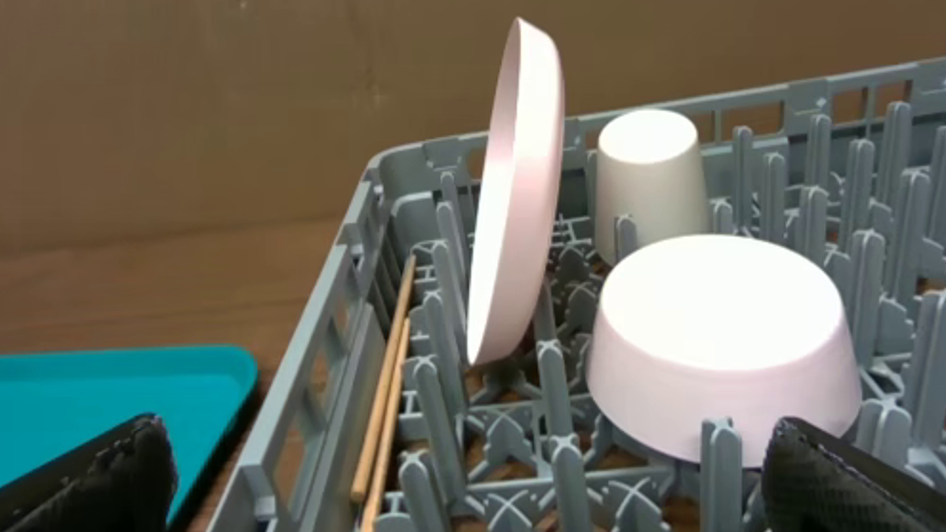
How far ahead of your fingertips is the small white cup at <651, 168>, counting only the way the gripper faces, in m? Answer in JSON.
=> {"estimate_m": 0.260}
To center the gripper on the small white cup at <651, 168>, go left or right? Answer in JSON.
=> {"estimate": "right"}
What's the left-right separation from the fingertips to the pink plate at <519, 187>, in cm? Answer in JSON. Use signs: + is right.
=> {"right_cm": 2.1}
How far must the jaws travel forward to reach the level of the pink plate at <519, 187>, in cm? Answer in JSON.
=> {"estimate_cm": 16.4}
